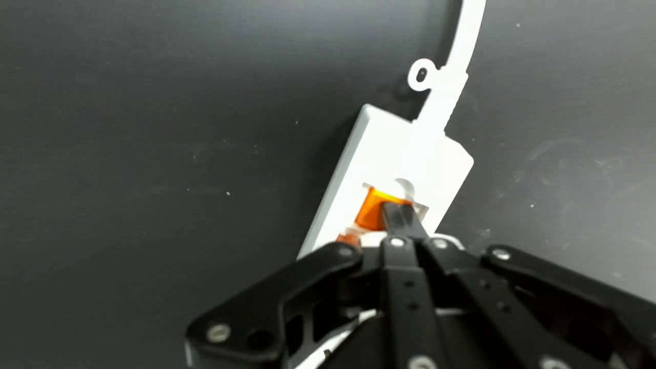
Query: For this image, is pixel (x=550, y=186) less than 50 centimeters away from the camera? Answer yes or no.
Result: Yes
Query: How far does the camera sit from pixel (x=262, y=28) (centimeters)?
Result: 18.1
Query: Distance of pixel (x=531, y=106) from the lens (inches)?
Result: 7.6
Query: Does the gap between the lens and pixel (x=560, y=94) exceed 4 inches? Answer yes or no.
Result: Yes
